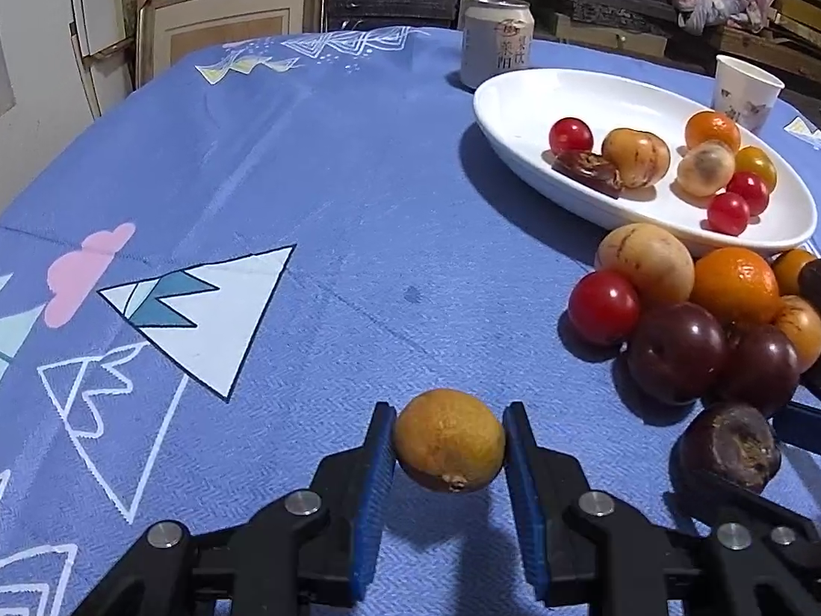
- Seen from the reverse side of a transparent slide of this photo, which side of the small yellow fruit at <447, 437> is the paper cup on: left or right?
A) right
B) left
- B
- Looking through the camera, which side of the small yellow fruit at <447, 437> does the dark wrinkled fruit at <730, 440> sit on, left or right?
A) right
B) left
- A
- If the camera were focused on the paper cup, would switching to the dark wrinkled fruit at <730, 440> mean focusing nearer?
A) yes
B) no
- A
